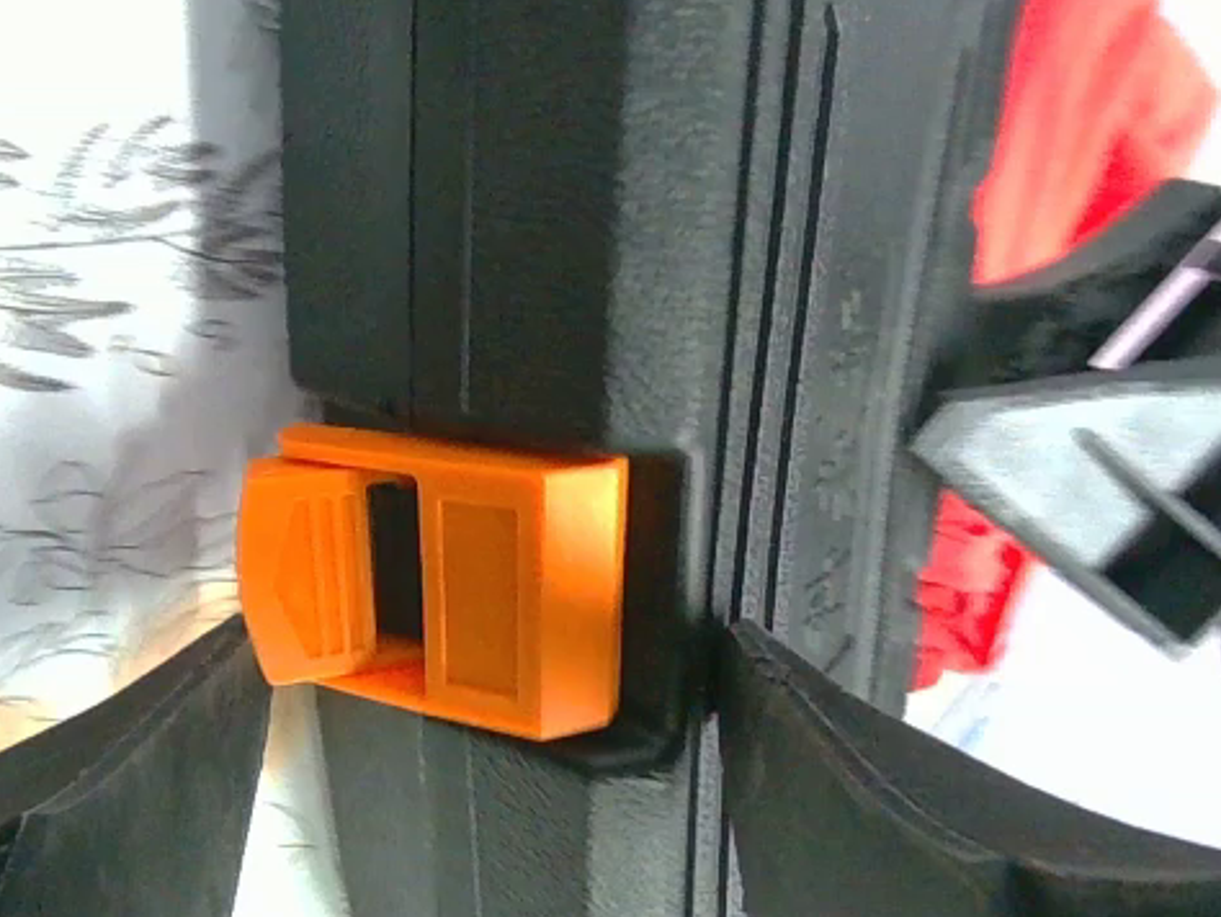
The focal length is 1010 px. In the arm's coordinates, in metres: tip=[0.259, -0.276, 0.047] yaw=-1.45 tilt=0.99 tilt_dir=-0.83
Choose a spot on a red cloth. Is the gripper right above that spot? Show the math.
Red cloth: at (1108, 101)
Going straight down, the gripper lands at: (493, 639)
Error right in the picture ~ 0.408 m
Error up in the picture ~ 0.084 m
Picture right, in the arm's axes = (cos(yaw), sin(yaw)) = (cos(-1.45), sin(-1.45)) = (0.121, -0.993)
Picture up, in the arm's axes = (-sin(yaw), cos(yaw)) = (0.993, 0.121)
Move = error right * picture right + error up * picture up = 0.408 * (0.121, -0.993) + 0.084 * (0.993, 0.121) = (0.133, -0.395) m
New position = tip + move = (0.259, -0.276) + (0.133, -0.395) = (0.392, -0.671) m
Length of the move = sqrt(0.133**2 + (-0.395)**2) = 0.417 m
Lined up (within 0.02 m)? 0.417 >= 0.02, so no
